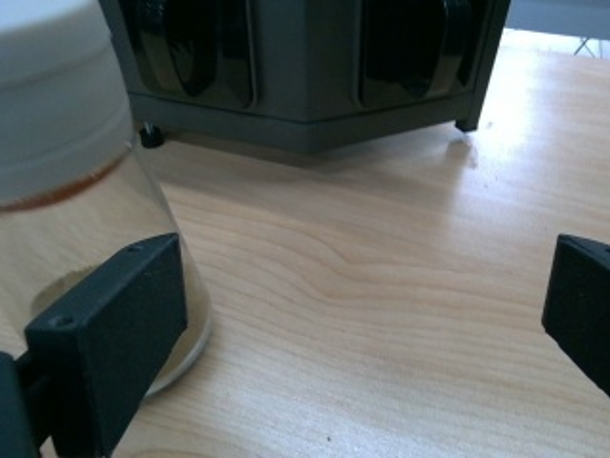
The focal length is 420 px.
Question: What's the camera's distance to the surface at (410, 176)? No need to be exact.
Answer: That's 27 cm.

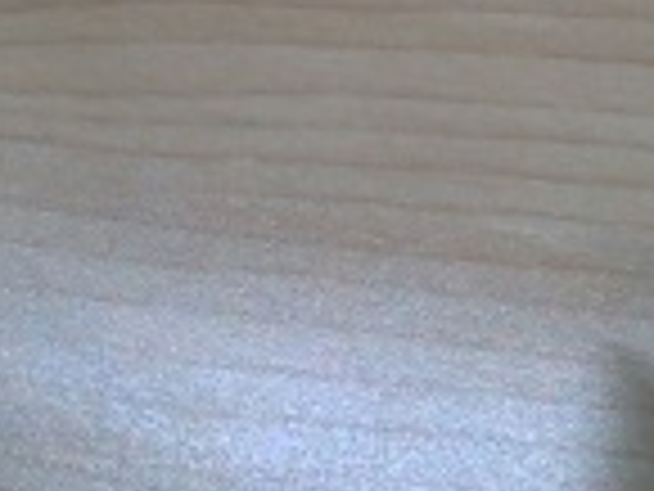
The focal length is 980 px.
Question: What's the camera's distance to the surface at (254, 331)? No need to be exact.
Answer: That's 11 cm.

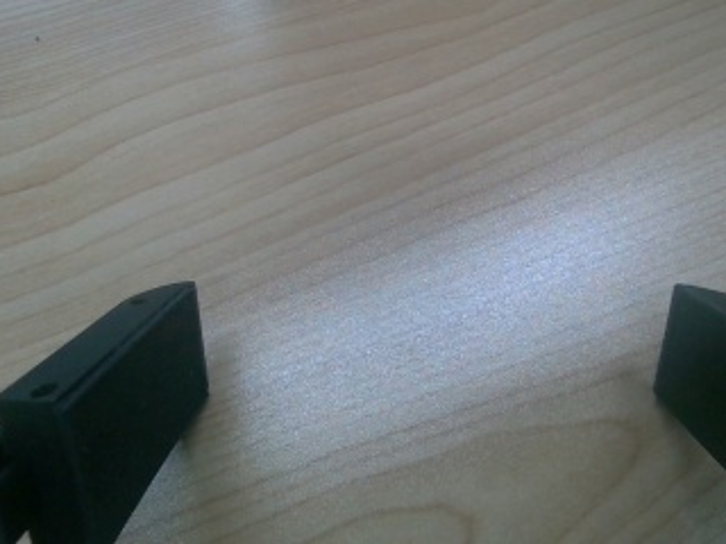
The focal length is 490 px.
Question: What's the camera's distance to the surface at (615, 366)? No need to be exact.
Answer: That's 10 cm.

